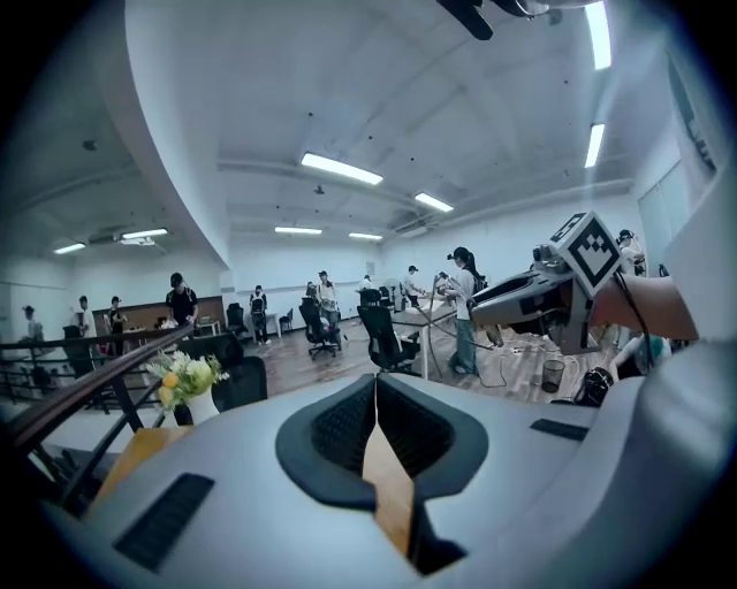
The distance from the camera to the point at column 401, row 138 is 8.0 ft.
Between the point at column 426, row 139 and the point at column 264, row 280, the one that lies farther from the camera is the point at column 264, row 280.
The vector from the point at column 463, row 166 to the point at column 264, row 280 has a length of 20.5 ft.
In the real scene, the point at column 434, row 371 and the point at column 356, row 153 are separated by 12.9 ft, point to point.
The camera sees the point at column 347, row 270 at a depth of 21.5 ft.
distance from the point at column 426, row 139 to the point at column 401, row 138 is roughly 1.6 ft
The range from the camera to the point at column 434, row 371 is 7.4 ft.
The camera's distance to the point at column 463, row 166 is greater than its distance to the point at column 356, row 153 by 1.5 ft.
